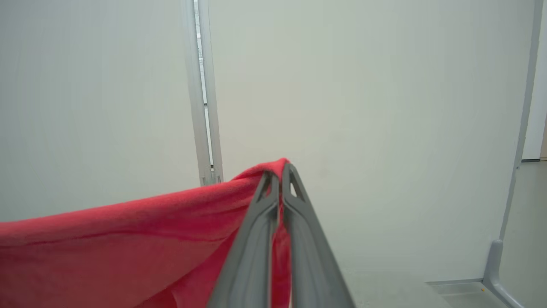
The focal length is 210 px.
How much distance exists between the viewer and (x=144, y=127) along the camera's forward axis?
1.870 ft

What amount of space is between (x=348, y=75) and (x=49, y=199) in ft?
3.137

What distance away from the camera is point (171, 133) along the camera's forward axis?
0.570m

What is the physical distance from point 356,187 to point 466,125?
0.331m

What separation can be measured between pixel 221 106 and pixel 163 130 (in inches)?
6.91

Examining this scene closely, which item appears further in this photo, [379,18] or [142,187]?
[142,187]

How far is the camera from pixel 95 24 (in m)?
0.521

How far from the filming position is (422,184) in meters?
0.565

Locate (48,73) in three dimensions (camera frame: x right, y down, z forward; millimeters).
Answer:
(-618, -221, 548)

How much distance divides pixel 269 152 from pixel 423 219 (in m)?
0.477

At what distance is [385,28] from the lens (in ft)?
1.623

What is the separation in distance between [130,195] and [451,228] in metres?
0.946

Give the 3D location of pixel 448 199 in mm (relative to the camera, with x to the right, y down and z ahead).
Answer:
(493, 127, 572)

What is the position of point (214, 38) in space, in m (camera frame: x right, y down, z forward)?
(-0.145, -0.288, 0.521)

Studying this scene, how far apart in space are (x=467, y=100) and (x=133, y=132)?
2.918ft

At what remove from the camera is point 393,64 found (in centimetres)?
50.8

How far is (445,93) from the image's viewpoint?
515 millimetres

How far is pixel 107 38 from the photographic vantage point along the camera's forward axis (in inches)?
20.76

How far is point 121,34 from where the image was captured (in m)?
0.523
